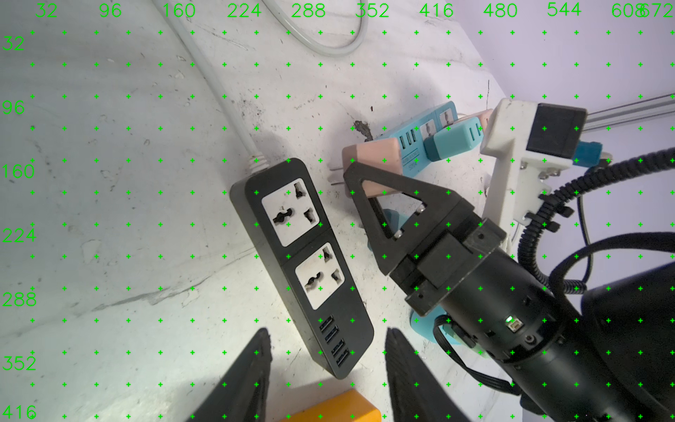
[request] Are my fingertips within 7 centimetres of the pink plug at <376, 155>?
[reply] No.
